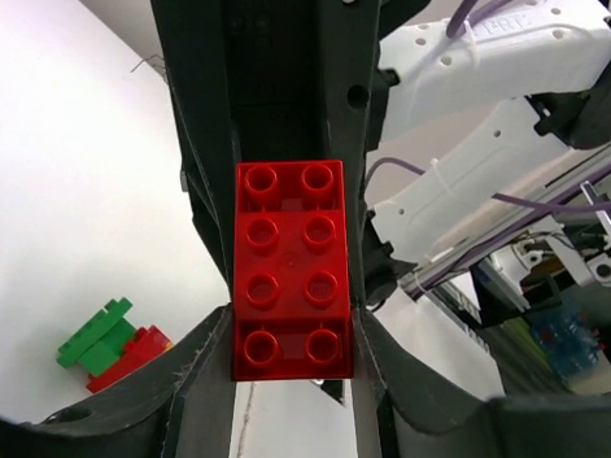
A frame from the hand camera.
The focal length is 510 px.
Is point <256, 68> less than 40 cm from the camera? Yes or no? yes
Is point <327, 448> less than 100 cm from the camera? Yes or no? yes
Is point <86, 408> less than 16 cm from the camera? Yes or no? yes
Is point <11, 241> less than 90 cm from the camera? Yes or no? yes
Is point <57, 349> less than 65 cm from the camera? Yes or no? yes
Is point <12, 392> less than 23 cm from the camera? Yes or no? no
